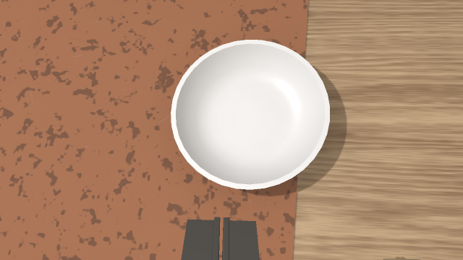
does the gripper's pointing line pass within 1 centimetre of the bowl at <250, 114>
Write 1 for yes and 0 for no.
0

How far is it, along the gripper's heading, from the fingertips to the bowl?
roughly 13.8 centimetres

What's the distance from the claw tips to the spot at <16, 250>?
roughly 18.7 centimetres

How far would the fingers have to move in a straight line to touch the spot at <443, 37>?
roughly 22.3 centimetres

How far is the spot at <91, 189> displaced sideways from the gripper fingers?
left by 8.6 centimetres

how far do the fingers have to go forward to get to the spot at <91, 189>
roughly 11.6 centimetres

